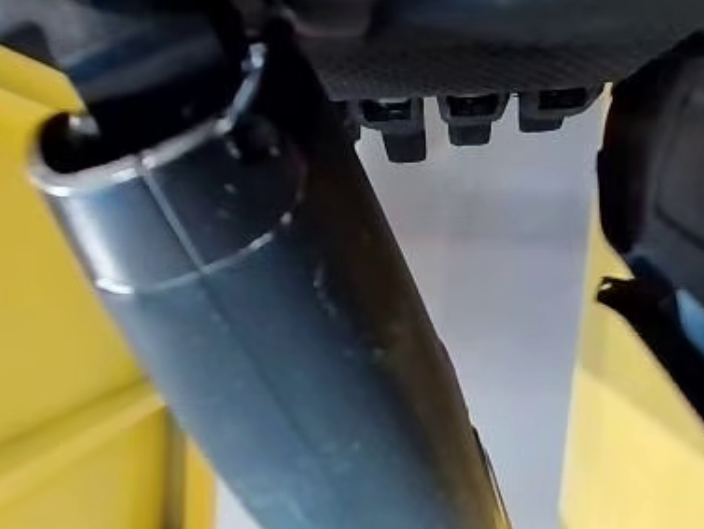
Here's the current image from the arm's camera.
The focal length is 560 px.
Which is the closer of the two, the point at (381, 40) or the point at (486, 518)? The point at (381, 40), I think.
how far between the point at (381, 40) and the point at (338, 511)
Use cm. Looks like 5.9 cm.
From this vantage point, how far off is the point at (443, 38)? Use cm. Somewhere near 6.4 cm.
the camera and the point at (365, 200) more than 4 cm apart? Yes
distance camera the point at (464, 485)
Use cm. Roughly 8.1 cm.
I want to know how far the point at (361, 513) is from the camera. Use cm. Looks like 7.5 cm.
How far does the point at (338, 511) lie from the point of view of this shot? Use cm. I'd estimate 7.5 cm.
